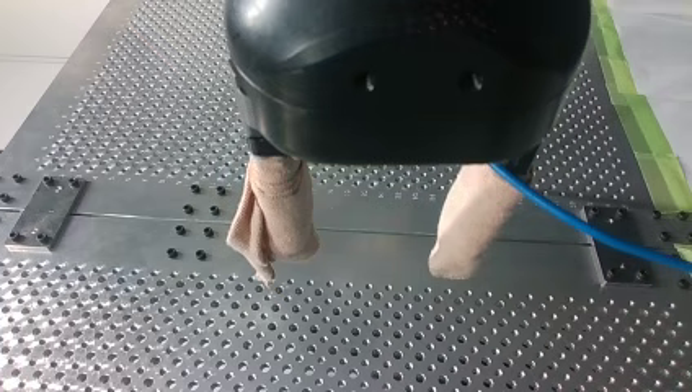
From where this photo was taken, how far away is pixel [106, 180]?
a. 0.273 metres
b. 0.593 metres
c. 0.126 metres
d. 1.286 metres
b. 0.593 metres
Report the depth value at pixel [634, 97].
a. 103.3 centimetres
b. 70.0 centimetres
b. 70.0 centimetres
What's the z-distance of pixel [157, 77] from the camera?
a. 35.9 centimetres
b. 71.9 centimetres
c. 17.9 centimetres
b. 71.9 centimetres
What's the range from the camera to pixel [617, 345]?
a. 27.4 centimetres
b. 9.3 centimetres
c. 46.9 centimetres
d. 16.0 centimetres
c. 46.9 centimetres
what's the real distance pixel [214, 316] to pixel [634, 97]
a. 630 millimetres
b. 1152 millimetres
a. 630 millimetres
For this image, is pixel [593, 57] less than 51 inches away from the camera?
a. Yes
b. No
a. Yes
